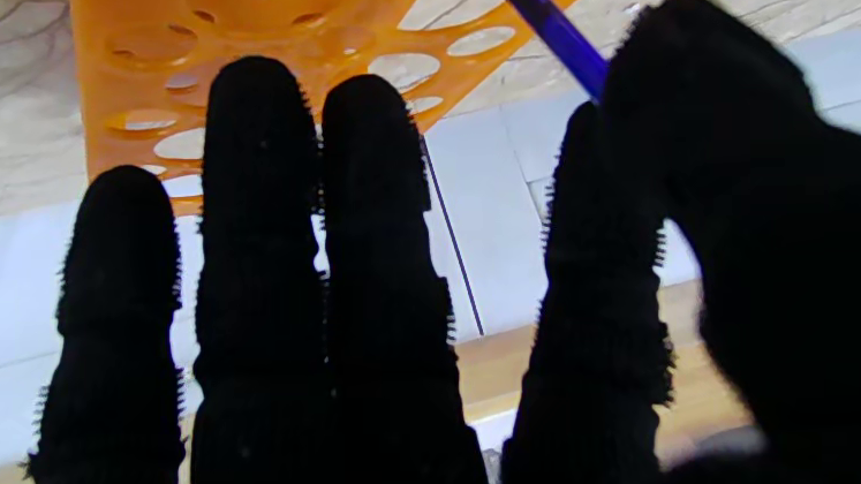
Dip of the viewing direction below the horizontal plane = 8 degrees
